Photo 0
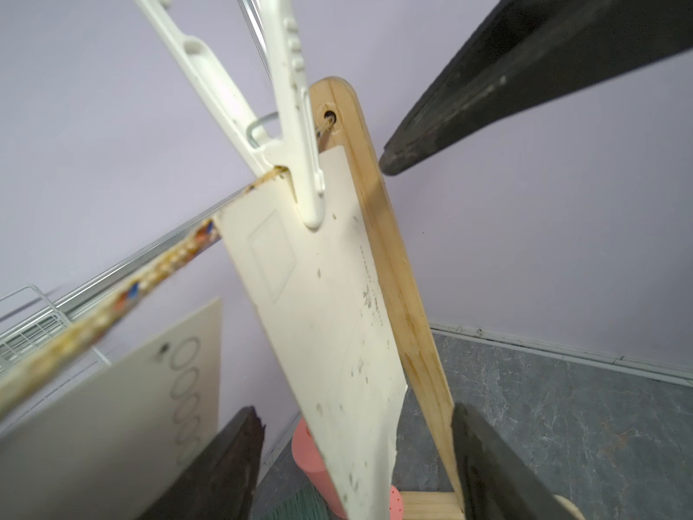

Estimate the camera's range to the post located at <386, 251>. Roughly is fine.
About 6 inches.
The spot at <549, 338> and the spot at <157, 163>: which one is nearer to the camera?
The spot at <157, 163>.
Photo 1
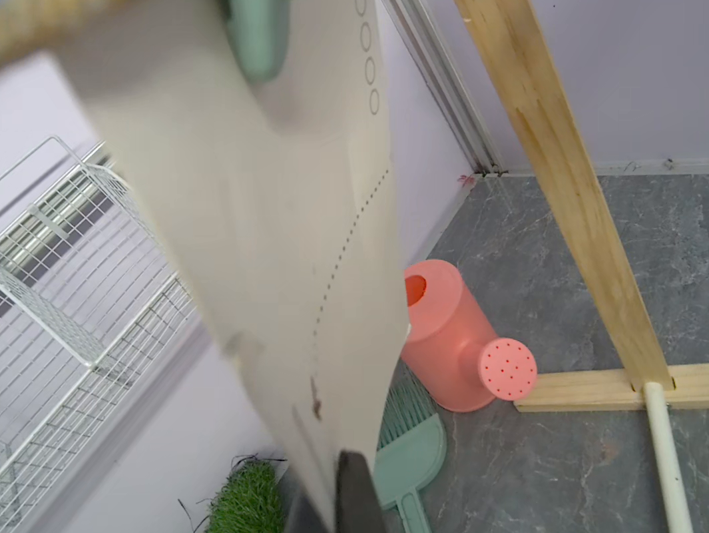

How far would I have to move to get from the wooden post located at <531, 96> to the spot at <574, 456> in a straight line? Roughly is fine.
About 12 inches.
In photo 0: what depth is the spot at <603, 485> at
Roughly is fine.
About 13 inches.
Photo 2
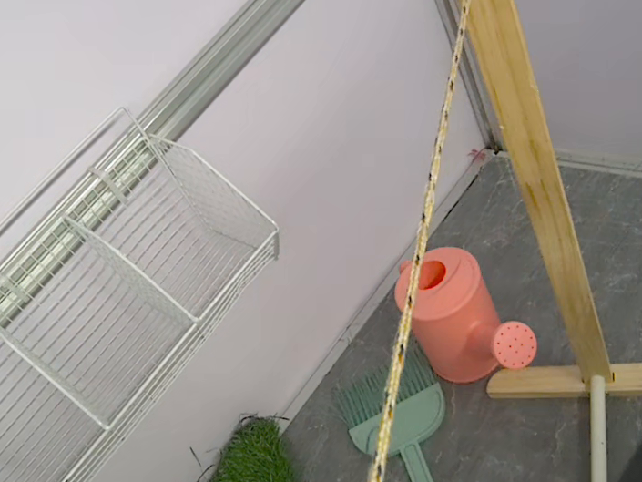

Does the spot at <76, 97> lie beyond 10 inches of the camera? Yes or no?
Yes.
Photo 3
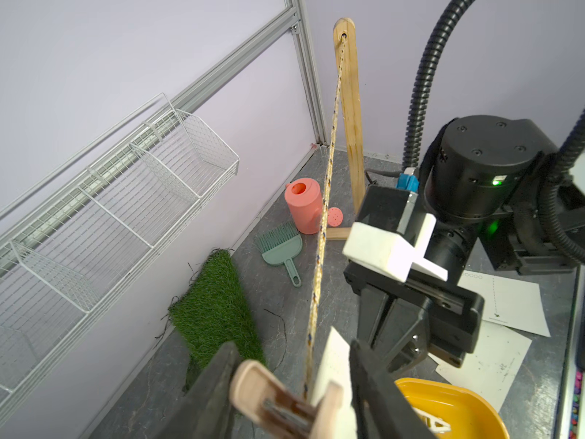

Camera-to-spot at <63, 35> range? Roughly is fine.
About 14 inches.
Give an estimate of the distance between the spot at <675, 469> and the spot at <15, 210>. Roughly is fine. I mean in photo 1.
About 22 inches.
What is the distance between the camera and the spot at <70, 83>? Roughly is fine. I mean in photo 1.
About 2 inches.
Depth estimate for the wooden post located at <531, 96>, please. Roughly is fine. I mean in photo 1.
About 8 inches.
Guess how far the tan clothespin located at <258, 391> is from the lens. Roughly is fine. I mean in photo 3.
About 3 inches.
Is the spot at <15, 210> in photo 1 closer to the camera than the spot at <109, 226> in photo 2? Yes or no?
Yes.
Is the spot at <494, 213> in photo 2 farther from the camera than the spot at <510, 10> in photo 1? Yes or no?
Yes.
